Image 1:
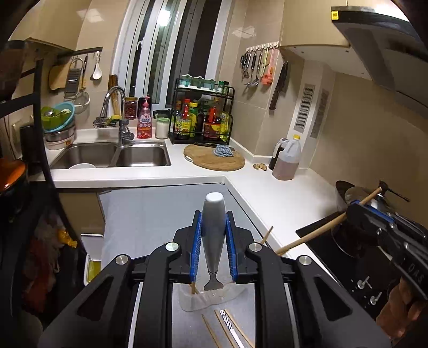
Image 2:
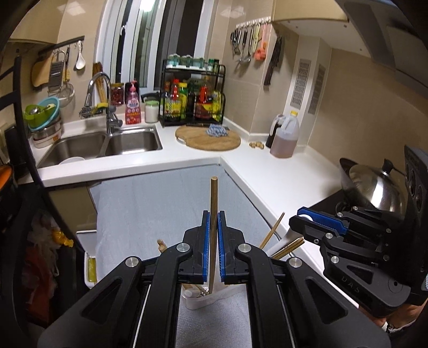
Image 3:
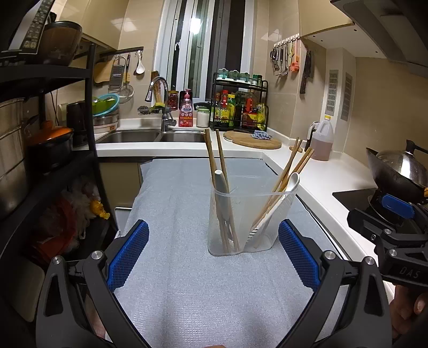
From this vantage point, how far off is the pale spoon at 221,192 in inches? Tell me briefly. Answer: Looks like 9.1 inches.
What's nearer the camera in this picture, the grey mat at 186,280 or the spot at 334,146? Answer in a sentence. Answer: The grey mat at 186,280 is closest.
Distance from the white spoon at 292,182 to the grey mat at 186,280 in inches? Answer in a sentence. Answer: They're about 9.9 inches apart.
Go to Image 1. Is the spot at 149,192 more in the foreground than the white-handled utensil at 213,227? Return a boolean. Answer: false
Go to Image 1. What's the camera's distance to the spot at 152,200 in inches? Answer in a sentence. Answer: The depth is 23.3 inches.
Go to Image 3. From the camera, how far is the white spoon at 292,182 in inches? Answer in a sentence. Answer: That's 10.3 inches.
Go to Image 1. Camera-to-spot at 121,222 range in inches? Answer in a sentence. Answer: I'd say 18.3 inches.
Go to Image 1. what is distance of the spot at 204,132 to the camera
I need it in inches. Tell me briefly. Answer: Maybe 43.2 inches.
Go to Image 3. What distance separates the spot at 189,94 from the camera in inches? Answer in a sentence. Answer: That's 42.8 inches.
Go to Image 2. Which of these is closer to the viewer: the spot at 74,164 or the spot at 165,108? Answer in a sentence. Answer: The spot at 74,164 is closest.
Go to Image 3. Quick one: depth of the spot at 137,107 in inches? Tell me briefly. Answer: 43.0 inches from the camera.
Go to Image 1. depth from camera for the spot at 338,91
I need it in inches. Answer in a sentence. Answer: Its depth is about 26.3 inches.
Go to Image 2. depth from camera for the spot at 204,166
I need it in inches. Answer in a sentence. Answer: It's 27.6 inches away.
